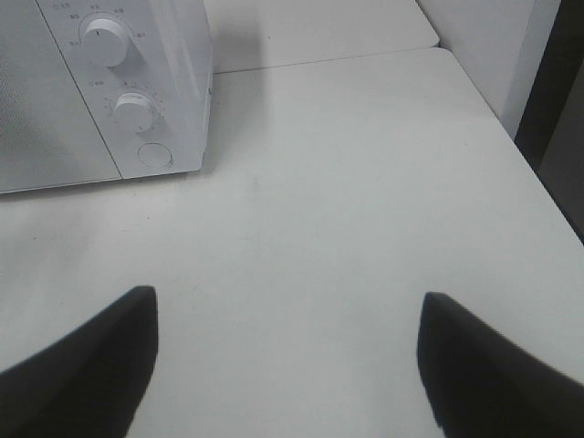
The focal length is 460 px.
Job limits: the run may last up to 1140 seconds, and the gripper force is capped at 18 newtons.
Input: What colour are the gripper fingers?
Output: Black or very dark grey.
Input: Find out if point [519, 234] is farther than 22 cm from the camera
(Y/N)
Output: Y
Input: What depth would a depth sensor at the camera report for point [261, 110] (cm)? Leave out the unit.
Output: 61.6
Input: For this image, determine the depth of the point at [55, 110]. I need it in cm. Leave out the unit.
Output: 45.2
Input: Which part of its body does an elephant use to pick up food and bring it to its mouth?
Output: An elephant uses its trunk to pick up food and bring it to its mouth.
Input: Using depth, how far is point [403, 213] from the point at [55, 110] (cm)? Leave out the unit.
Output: 36.3
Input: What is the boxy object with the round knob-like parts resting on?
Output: It appears to be resting on the smooth, pale surface.
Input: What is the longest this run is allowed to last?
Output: The run may last up to 1140 seconds.
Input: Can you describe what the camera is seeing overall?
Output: The view looks across a mostly empty, smooth pale surface with a raised edge at the back. At the upper left is a grey and white boxy object with round knob-like parts on its front. Two dark, blurry gripper fingers reach in from the bottom corners.
